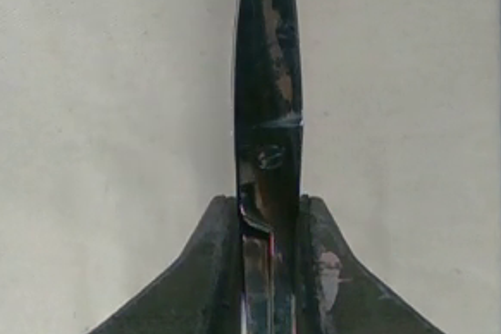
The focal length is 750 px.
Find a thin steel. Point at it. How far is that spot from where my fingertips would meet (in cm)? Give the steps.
Where the fingertips would meet: pixel (270, 214), depth ≈ 14.9 cm
Thin steel: pixel (265, 42), depth ≈ 14.3 cm
Ahead = object depth - fingertip depth = 14.3 - 14.9 = -0.6 cm
Right of the fingertips ≈ -0.1 cm
Down from the fingertips ≈ -3.4 cm
Straight-line distance = sqrt(ahead^2 + right^2 + down^2) = sqrt((-0.6)^2 + (-0.1)^2 + (-3.4)^2) = 3.5 cm
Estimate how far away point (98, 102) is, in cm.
17.7
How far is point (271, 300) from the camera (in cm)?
15.2
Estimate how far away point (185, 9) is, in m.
0.174
